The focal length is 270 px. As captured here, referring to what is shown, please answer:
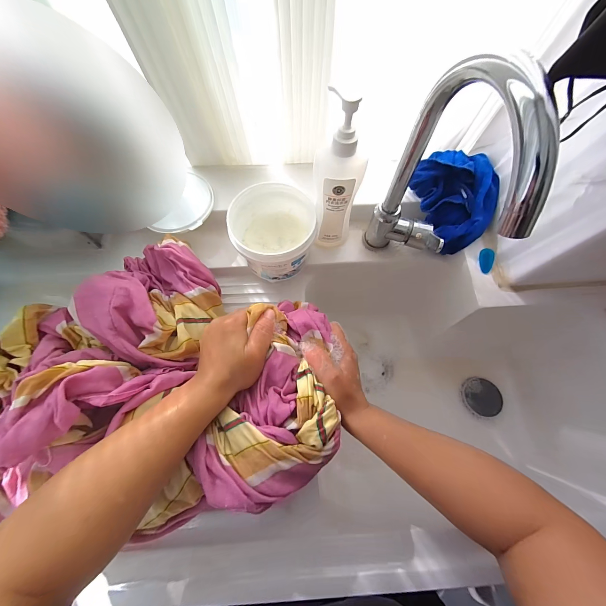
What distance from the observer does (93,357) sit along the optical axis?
329 millimetres

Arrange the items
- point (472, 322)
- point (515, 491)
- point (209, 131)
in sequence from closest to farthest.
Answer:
1. point (515, 491)
2. point (209, 131)
3. point (472, 322)

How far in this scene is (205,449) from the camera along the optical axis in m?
0.28

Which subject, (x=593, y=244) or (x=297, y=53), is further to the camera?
(x=593, y=244)

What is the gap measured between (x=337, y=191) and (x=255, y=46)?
185 mm

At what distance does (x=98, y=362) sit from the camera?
301 millimetres

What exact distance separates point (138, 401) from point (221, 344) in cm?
11.8

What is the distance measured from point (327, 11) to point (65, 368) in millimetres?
465

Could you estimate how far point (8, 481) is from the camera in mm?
309

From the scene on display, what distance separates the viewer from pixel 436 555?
0.33m

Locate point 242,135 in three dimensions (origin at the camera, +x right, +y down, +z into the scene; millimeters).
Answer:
(-95, -262, 434)

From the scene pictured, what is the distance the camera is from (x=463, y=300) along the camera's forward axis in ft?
1.43

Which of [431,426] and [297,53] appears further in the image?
[431,426]

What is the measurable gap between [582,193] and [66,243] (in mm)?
669

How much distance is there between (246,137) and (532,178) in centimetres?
39.6

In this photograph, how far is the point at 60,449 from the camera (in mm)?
283

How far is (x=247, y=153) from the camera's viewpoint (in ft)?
1.54

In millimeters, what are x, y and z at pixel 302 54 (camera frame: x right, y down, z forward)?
(-1, -294, 327)

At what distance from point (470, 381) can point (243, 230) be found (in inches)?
21.12

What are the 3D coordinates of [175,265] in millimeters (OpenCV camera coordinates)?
(-180, -52, 389)

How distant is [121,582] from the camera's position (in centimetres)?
31.7

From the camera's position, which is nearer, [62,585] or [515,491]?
[62,585]

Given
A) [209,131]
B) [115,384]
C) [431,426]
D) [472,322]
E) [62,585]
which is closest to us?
[62,585]
